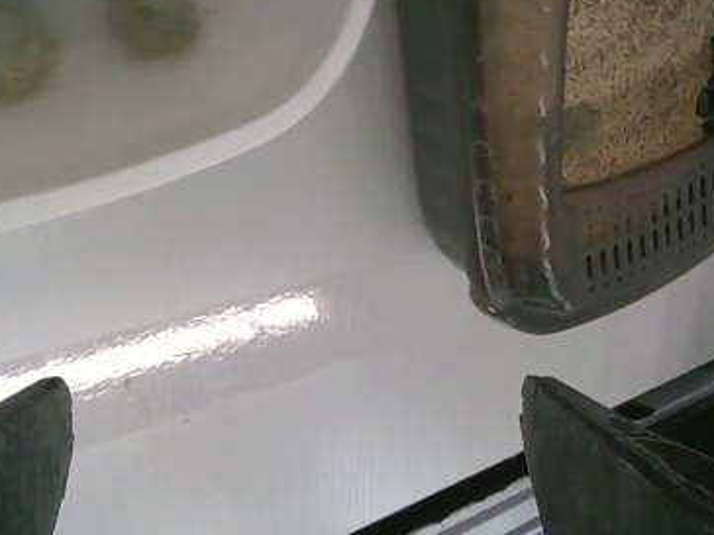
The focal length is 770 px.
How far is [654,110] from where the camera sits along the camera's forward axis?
438 millimetres

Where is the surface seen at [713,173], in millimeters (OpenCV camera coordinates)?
(182, -48, 405)

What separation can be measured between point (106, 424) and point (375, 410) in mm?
149

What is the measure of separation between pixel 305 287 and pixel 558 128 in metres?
0.131

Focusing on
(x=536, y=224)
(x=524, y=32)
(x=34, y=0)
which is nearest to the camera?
(x=34, y=0)

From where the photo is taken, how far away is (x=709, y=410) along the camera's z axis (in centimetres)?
61.9

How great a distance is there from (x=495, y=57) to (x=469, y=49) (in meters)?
0.010

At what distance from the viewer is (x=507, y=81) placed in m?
0.294

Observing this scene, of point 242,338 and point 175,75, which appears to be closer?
point 175,75

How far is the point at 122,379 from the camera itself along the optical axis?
1.026 ft

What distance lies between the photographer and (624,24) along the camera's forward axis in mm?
412

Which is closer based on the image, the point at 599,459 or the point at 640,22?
the point at 599,459

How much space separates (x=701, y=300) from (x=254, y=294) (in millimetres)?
385

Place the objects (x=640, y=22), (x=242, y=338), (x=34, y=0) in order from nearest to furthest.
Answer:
1. (x=34, y=0)
2. (x=242, y=338)
3. (x=640, y=22)

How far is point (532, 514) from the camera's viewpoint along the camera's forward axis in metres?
0.530

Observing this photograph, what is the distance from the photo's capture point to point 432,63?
31.9cm

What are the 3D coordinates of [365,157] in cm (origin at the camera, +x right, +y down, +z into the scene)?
(0.4, -5.0, 35.6)

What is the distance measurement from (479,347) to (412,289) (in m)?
0.071

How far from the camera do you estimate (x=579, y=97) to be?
0.394m

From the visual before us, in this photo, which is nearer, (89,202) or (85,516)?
(89,202)

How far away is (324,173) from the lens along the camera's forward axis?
0.345 meters

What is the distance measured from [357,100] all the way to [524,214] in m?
0.090

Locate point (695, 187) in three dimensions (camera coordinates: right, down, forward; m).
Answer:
(0.170, -0.040, 0.397)
